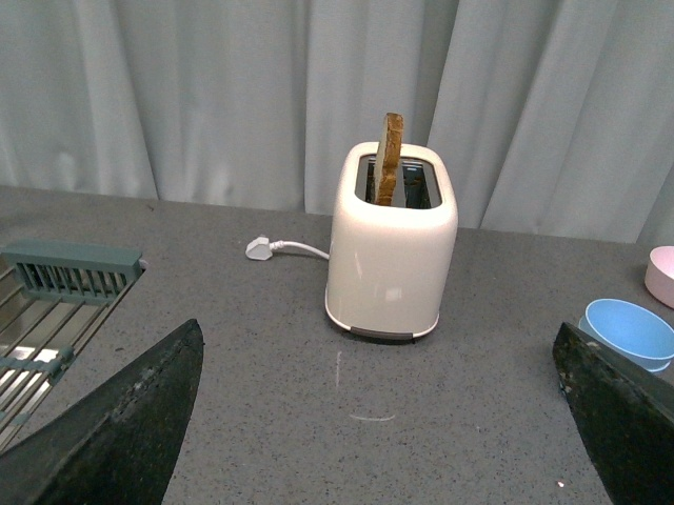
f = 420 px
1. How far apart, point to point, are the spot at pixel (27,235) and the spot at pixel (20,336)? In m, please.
Estimated: 0.219 meters.
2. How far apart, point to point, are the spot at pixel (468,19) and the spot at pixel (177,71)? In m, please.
Estimated: 0.435 meters.
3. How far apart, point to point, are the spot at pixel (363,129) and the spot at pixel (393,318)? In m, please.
Estimated: 0.335 meters.
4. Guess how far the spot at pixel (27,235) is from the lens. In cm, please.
About 66.0 centimeters from the camera.
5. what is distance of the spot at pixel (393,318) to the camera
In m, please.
Its depth is about 0.468 meters.
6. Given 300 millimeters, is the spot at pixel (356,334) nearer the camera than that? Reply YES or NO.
NO
